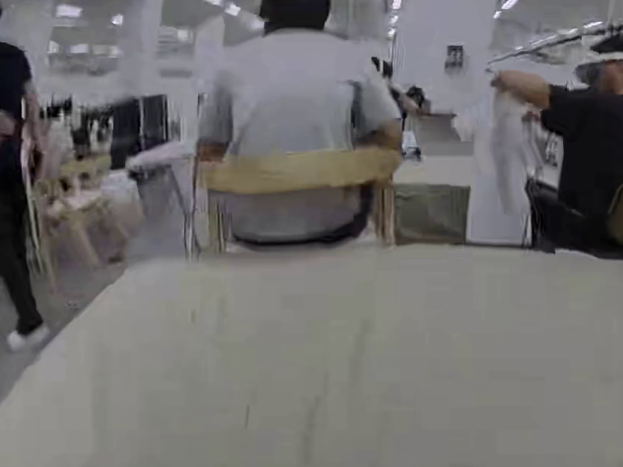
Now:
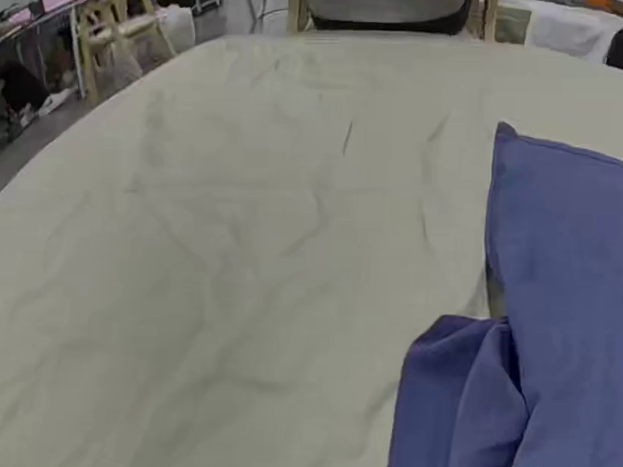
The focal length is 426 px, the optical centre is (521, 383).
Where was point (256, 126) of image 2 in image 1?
[177, 407]
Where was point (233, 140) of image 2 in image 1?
[160, 425]
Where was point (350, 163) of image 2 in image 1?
[247, 455]
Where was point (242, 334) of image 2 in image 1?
out of view
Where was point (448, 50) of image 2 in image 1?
[338, 276]
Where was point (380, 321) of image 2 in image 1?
out of view
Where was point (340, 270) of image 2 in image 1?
out of view
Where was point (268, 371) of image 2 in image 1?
out of view
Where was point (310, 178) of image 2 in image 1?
out of view
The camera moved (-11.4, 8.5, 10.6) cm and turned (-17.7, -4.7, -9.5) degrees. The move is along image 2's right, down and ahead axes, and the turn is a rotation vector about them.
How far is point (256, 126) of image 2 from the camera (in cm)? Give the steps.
Same point in image 1: (177, 407)
Lens distortion: too large to triangulate
Depth by eye: about 31.7 cm
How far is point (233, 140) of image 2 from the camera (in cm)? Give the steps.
Same point in image 1: (160, 425)
Lens distortion: too large to triangulate
Depth by eye: about 29.6 cm
